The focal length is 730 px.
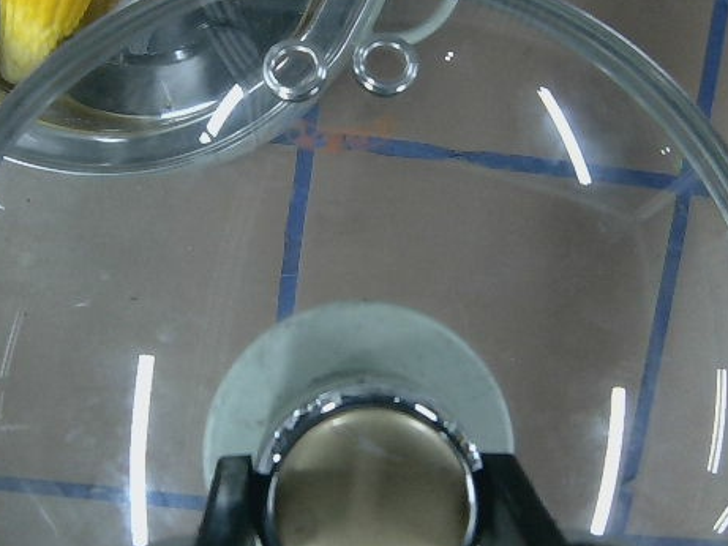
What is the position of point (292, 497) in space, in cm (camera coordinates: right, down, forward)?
(-1.4, 4.3, 14.2)

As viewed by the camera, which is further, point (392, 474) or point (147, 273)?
point (147, 273)

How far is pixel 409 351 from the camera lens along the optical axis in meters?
0.165

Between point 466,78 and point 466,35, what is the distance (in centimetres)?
2.4

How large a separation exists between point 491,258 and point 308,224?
11.4 centimetres

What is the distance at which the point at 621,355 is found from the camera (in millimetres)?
470

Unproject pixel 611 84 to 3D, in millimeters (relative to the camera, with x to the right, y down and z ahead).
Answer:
(68, -52, 201)

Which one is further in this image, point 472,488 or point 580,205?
point 580,205

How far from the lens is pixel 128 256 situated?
0.400m

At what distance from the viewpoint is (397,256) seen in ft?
1.470

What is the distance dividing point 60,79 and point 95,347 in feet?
0.807

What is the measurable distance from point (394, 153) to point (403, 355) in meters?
0.286

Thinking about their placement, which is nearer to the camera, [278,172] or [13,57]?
[13,57]

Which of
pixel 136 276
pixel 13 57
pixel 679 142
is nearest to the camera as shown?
pixel 679 142

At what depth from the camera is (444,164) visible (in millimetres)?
441

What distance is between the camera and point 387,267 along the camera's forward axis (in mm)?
448

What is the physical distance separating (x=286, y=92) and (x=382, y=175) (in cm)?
17.1

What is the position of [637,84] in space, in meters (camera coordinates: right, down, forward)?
(0.073, -0.051, 0.197)

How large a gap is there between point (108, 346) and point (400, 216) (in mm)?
186

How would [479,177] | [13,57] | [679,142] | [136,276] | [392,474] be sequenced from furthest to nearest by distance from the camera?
[479,177]
[136,276]
[13,57]
[679,142]
[392,474]

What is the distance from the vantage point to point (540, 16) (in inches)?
7.67

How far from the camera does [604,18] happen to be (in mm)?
433

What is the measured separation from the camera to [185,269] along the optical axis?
41.2cm
